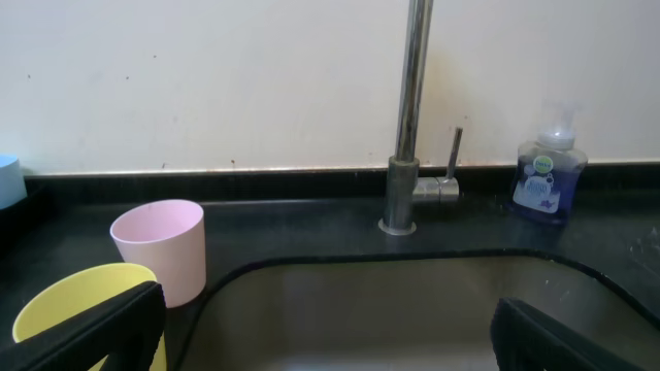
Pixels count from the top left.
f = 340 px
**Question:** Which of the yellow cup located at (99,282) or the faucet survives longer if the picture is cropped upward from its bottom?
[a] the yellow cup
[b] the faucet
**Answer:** b

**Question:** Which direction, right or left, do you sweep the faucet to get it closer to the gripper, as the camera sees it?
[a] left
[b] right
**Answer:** a

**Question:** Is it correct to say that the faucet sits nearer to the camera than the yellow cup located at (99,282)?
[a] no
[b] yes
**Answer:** a

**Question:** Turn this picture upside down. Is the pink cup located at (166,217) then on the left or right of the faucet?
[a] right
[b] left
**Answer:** a

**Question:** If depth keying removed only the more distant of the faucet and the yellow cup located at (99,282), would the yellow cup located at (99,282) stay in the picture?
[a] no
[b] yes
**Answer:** b

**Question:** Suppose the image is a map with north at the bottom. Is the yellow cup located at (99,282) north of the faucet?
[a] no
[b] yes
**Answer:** b

